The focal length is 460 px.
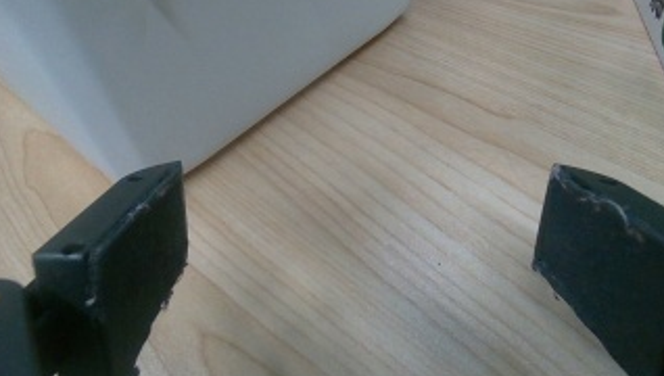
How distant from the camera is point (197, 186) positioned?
159 millimetres

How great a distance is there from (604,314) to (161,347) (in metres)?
0.104

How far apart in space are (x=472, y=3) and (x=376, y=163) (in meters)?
0.119

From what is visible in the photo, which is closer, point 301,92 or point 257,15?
point 257,15

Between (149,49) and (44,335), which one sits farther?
(149,49)

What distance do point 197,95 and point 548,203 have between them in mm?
105

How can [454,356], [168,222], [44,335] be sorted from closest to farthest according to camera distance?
[44,335] → [168,222] → [454,356]

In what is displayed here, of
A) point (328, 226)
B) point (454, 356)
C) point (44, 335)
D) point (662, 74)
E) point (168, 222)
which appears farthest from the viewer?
point (662, 74)

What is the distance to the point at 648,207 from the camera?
7.5 cm

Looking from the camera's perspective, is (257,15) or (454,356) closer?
(454,356)

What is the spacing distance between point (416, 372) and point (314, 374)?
0.025m

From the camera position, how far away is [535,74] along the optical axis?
0.186 metres

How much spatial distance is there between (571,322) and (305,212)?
8.0 centimetres

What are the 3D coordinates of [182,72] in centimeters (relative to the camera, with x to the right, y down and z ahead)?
(-4.5, -3.5, 13.4)

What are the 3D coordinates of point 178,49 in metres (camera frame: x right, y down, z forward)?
(-0.044, -0.040, 0.128)

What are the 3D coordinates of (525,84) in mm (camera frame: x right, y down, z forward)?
(77, -42, 182)

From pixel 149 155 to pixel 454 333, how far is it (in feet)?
0.338

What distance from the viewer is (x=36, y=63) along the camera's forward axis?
0.377ft

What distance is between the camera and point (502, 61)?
19.2cm

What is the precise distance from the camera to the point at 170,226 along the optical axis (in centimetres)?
8.4

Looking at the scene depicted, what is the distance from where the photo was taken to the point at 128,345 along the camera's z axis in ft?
0.233

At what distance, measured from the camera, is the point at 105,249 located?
6.4 centimetres

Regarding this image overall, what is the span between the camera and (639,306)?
0.237ft
